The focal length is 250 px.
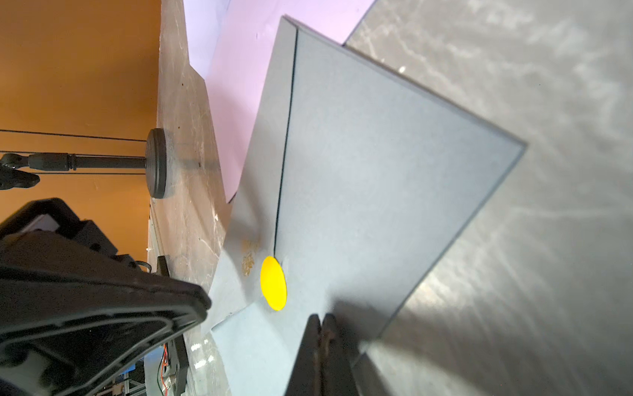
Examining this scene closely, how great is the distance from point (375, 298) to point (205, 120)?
217 mm

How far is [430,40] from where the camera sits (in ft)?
0.21

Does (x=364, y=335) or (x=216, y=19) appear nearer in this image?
(x=364, y=335)

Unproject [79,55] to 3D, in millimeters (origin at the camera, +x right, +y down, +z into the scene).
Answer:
(-403, -227, 428)

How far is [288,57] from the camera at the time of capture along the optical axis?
0.11 meters

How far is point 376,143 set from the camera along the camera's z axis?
3.10 inches

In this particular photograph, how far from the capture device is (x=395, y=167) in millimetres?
74

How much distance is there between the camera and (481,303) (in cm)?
6.0

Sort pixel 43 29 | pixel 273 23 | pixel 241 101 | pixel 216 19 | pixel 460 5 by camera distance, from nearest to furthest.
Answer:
pixel 460 5 → pixel 273 23 → pixel 241 101 → pixel 216 19 → pixel 43 29

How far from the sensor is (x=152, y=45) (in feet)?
1.53

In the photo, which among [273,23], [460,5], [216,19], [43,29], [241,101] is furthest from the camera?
[43,29]

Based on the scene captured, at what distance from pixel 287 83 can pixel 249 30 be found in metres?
0.06

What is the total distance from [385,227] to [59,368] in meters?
0.15

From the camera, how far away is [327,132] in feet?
0.31

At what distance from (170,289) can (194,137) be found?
19.7 centimetres

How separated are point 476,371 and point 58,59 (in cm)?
64.0

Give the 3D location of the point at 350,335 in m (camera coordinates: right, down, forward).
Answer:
(0.012, 0.046, 0.094)

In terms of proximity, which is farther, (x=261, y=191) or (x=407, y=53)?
(x=261, y=191)

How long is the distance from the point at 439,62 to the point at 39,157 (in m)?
0.51

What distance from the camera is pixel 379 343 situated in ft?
0.28

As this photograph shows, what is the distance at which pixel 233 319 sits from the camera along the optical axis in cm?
18.6

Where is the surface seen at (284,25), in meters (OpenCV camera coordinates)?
(-0.015, -0.075, 0.115)
